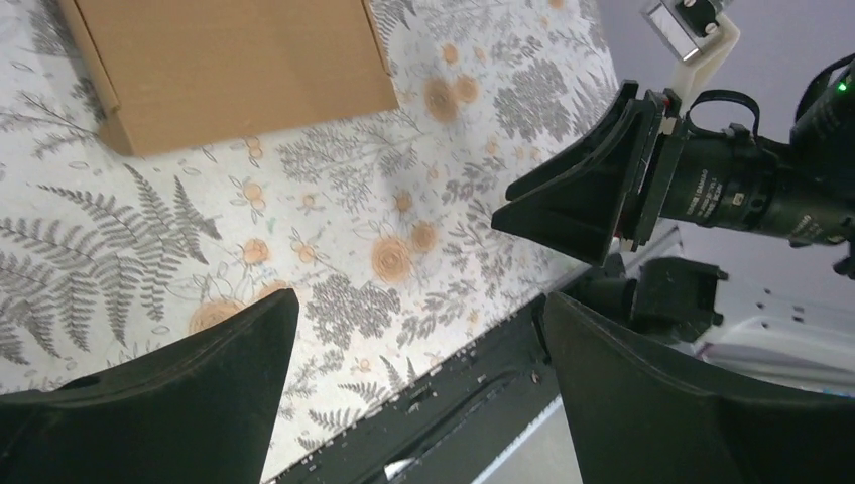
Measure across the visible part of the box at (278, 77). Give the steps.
Actual size ≈ 20.0 cm
Edges: (92, 77), (389, 77)
Size in the image = 389 - 92 = 297 px
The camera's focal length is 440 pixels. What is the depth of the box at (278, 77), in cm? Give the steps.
Distance from the camera = focal length * actual size / size in the image = 440 * 20.0 / 297 = 29.6 cm
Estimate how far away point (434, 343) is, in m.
0.405
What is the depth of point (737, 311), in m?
0.417
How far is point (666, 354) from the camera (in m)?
0.093
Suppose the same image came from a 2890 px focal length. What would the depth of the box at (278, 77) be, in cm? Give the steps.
Distance from the camera = focal length * actual size / size in the image = 2890 * 20.0 / 297 = 194.6 cm
